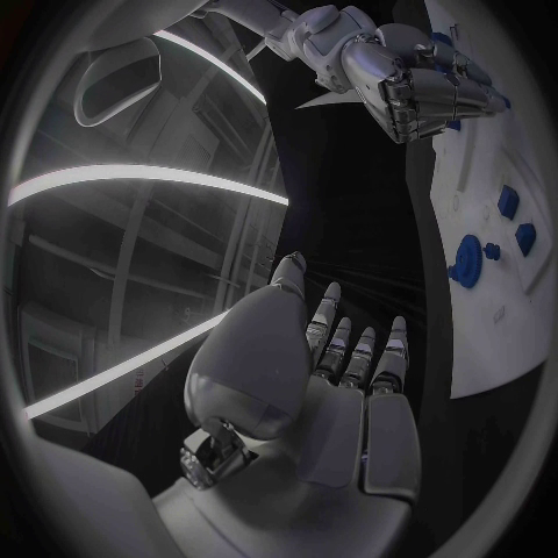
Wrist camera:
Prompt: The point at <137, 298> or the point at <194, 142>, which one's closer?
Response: The point at <137, 298>

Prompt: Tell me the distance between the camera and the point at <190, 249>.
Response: 6.1 feet

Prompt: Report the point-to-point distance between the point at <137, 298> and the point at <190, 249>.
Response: 2.7 feet

